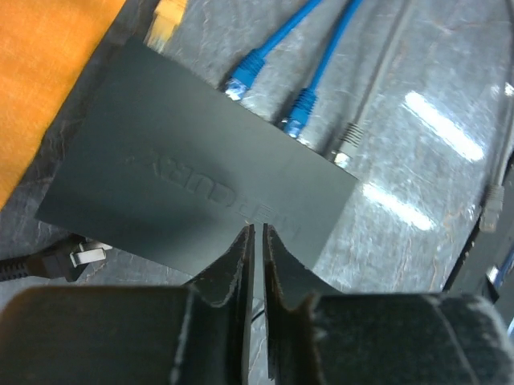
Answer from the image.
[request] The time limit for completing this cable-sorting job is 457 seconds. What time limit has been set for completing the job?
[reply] 457 seconds.
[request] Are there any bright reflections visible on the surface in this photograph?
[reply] Yes, bright elongated reflections of light appear on the shiny grey surface towards the right.
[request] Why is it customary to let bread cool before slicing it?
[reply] Cooling allows the crumb to set, so that the bread slices cleanly without becoming gummy.
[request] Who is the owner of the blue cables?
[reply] The photograph cannot reveal that.
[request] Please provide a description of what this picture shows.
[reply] A black gripper is positioned over a flat, dark rectangular object on a speckled grey surface, surrounded by several cables with connectors and an orange item at the left edge.
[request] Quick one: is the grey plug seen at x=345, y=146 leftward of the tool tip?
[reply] No.
